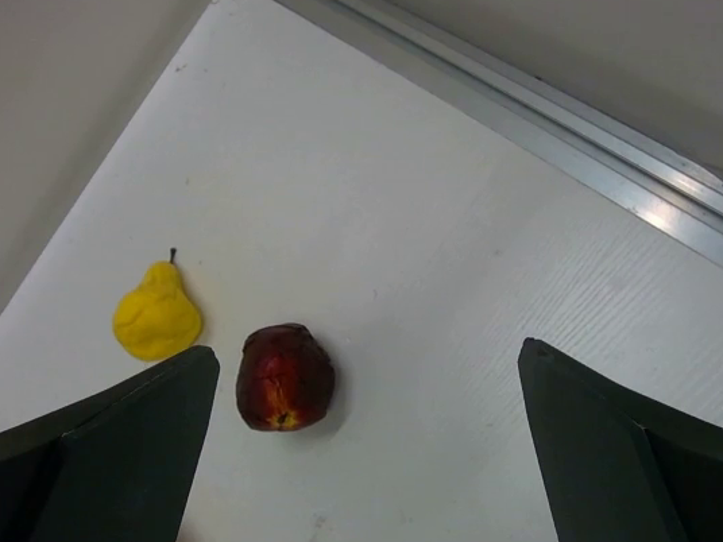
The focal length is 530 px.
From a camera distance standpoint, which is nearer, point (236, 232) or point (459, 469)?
point (459, 469)

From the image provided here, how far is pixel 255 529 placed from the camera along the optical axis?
1.244 ft

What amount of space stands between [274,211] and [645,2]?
0.972 feet

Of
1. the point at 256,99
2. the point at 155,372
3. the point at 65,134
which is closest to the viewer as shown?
the point at 155,372

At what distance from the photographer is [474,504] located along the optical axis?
30.8cm

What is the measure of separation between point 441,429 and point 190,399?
0.23 m

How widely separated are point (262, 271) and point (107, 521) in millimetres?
349

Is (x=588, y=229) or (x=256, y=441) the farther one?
(x=256, y=441)

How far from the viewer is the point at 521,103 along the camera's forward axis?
15.11 inches

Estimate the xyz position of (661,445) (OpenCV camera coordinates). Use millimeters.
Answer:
(43, 25, 73)

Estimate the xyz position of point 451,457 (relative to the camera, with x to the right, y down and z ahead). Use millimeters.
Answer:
(55, 115, 321)

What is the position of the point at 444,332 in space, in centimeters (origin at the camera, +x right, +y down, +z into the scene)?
(5.4, 4.0, 34.4)

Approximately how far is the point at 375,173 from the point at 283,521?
0.26m

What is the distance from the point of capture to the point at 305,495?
36.6 centimetres

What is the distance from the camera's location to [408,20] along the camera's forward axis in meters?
0.45

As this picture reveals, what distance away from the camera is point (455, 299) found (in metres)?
0.35

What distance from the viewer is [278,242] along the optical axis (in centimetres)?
43.7

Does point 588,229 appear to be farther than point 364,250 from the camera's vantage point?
No

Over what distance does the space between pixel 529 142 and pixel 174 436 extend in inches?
12.28

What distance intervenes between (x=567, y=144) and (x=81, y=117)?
0.49m

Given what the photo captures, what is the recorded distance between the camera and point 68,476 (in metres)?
0.08

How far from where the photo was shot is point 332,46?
0.46m

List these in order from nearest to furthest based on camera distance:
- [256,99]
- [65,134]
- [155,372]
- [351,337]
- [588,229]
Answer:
[155,372] → [588,229] → [351,337] → [256,99] → [65,134]
